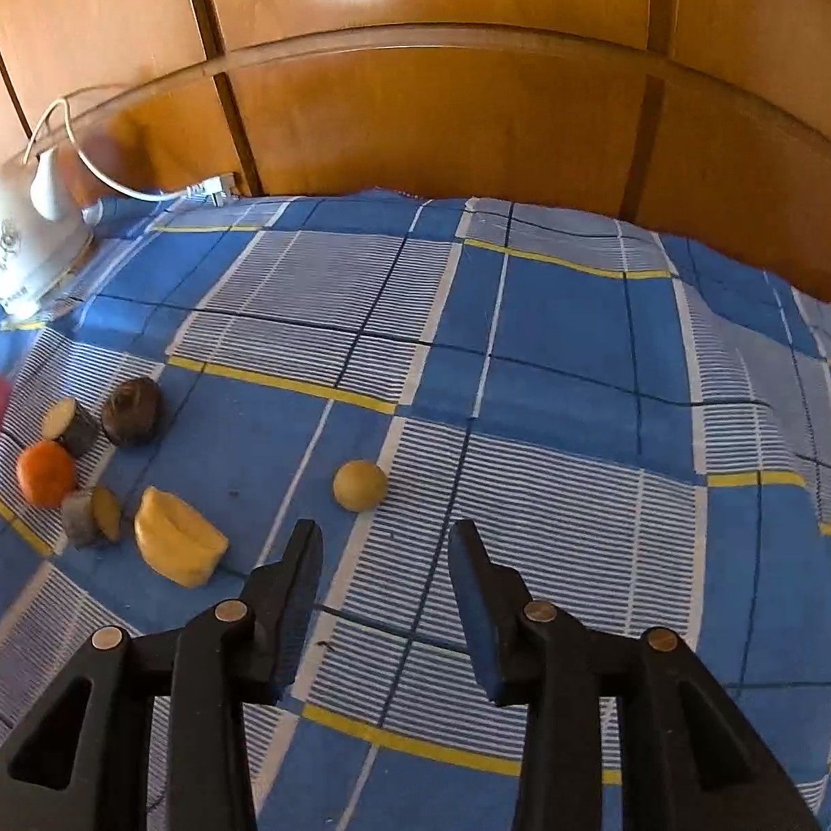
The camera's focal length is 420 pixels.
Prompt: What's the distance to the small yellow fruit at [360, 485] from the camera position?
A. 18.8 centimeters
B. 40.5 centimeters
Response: A. 18.8 centimeters

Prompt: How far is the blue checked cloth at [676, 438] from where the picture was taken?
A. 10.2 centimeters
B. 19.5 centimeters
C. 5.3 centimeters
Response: B. 19.5 centimeters

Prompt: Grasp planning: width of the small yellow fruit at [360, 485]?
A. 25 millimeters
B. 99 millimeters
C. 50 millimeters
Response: A. 25 millimeters

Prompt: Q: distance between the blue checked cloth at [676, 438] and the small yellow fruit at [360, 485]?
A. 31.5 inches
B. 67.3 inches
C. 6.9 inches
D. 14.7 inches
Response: C. 6.9 inches

